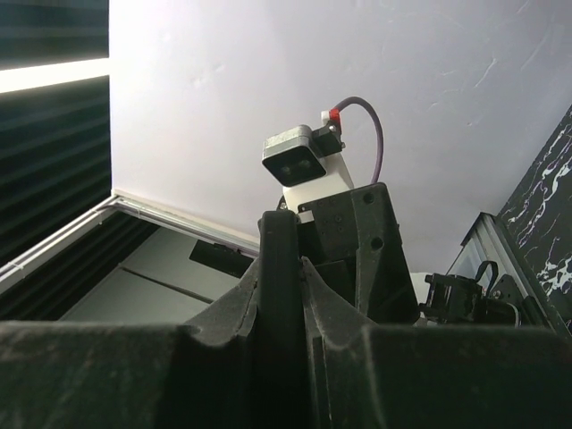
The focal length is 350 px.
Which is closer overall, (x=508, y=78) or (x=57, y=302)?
(x=508, y=78)

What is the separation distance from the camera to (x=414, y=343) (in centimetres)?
3.7

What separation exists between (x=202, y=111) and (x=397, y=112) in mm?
443

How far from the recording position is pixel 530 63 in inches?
24.67

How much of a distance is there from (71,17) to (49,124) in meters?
0.662

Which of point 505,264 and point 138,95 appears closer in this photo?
point 505,264

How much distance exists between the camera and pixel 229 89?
0.788 metres

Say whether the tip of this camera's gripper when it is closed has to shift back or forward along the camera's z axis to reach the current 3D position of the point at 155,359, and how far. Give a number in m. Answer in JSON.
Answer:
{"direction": "back", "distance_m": 0.111}

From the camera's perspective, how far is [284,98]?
767 mm

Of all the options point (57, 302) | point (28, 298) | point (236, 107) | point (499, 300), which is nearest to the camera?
point (499, 300)

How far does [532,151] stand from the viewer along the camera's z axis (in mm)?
669

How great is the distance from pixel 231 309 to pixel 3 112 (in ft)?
8.110

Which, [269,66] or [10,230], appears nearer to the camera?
[269,66]

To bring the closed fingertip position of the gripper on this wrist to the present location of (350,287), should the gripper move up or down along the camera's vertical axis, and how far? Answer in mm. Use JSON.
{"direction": "down", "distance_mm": 32}

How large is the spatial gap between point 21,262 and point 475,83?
1003 millimetres

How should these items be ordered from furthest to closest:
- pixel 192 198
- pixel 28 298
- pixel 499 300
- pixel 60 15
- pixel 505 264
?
pixel 28 298, pixel 60 15, pixel 192 198, pixel 505 264, pixel 499 300

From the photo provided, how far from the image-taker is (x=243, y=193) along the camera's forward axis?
2.981 feet

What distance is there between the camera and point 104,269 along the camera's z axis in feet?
11.040

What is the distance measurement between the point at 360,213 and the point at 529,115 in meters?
0.620

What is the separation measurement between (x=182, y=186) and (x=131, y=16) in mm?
407

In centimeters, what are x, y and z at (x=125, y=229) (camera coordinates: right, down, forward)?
(-161.5, 11.2, 350.2)

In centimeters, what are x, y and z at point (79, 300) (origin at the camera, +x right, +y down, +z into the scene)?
(-188.5, 75.1, 315.5)

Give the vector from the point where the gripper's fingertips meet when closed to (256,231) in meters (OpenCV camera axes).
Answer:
(-0.079, 0.015, 0.804)

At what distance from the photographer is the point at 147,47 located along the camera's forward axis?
2.592 ft

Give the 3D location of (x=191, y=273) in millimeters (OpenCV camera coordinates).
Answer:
(-941, 554, 3478)

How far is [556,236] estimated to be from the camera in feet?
1.725

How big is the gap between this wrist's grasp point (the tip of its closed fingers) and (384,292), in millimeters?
110
